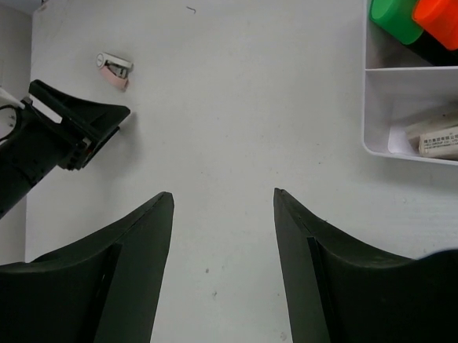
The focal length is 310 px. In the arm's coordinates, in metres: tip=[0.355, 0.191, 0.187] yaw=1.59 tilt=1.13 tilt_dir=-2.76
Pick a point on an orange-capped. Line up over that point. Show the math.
Orange-capped: pixel (448, 9)
Going straight down, the gripper lands at: (337, 196)
Gap right in the image ≈ 0.095 m
Gap up in the image ≈ 0.093 m
Image right, in the arm's axes = (cos(yaw), sin(yaw)) = (cos(1.59), sin(1.59)) = (-0.019, 1.000)
Image up, in the arm's axes = (-sin(yaw), cos(yaw)) = (-1.000, -0.019)
Move = gap right × image right + gap up × image up = 0.095 × (-0.019, 1.000) + 0.093 × (-1.000, -0.019) = (-0.095, 0.093) m
New position = tip + move = (0.355, 0.191) + (-0.095, 0.093) = (0.260, 0.284) m
Length of the move = √((-0.095)² + 0.093²) = 0.133 m
Lined up before moving (within 0.02 m)? 0.133 ≥ 0.02, so no
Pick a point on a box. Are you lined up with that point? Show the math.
Box: pixel (408, 91)
Going straight down, the gripper lands at: (337, 196)
Gap right in the image ≈ 0.067 m
Gap up in the image ≈ 0.071 m
Image right, in the arm's axes = (cos(yaw), sin(yaw)) = (cos(1.59), sin(1.59)) = (-0.019, 1.000)
Image up, in the arm's axes = (-sin(yaw), cos(yaw)) = (-1.000, -0.019)
Move = gap right × image right + gap up × image up = 0.067 × (-0.019, 1.000) + 0.071 × (-1.000, -0.019) = (-0.072, 0.066) m
New position = tip + move = (0.355, 0.191) + (-0.072, 0.066) = (0.283, 0.257) m
Length of the move = √((-0.072)² + 0.066²) = 0.098 m
Lined up (within 0.02 m)? 0.098 ≥ 0.02, so no
